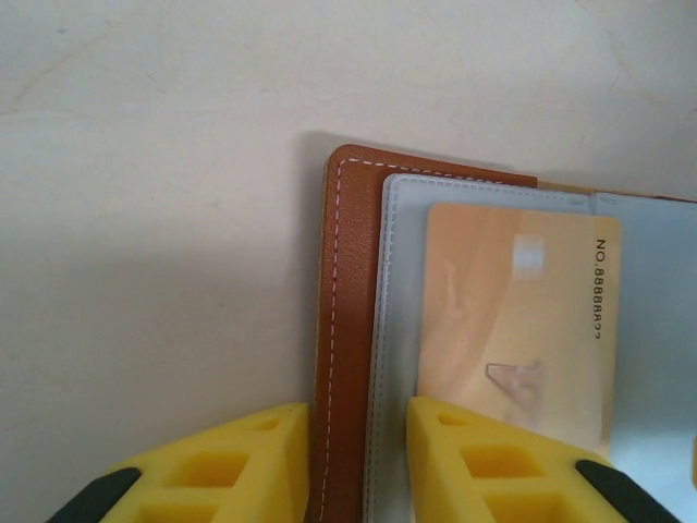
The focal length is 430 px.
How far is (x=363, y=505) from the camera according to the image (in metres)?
0.086

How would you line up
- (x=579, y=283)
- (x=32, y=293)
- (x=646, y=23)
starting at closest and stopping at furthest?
(x=32, y=293), (x=579, y=283), (x=646, y=23)

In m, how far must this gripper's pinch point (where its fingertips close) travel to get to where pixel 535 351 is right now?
0.043

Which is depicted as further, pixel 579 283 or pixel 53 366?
pixel 579 283

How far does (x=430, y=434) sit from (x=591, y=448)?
57mm

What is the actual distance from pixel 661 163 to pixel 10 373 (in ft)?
0.568

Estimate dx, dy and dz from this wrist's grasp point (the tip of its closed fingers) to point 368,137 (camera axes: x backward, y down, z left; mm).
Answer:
(-2, -62, -3)

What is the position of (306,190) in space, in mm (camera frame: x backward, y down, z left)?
(-90, -15, 9)

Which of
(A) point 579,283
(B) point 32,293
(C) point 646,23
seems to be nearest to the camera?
(B) point 32,293

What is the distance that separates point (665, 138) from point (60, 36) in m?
0.162

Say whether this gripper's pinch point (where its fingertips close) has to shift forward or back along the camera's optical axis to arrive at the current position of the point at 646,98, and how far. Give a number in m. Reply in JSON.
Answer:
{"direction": "forward", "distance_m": 0.037}

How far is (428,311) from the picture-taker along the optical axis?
8.7 centimetres

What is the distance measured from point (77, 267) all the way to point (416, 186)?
64mm

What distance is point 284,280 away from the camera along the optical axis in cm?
8.8

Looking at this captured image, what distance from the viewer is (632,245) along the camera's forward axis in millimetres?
106

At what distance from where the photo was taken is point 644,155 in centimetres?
13.0

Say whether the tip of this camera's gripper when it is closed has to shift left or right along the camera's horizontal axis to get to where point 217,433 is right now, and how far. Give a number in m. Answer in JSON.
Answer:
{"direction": "left", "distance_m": 0.025}

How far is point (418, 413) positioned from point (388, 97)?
0.224ft

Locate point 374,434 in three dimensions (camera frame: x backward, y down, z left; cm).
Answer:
(-8.5, 3.5, -0.5)

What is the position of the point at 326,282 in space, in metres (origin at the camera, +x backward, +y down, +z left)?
(-0.082, 0.004, 0.004)

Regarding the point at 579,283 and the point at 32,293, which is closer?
the point at 32,293

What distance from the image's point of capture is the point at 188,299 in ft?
0.265

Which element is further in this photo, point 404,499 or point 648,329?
point 648,329

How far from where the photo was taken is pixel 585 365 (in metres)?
0.101

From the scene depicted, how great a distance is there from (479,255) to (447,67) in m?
0.048

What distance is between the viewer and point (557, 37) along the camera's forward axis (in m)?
0.117

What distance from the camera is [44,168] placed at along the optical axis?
0.073 meters
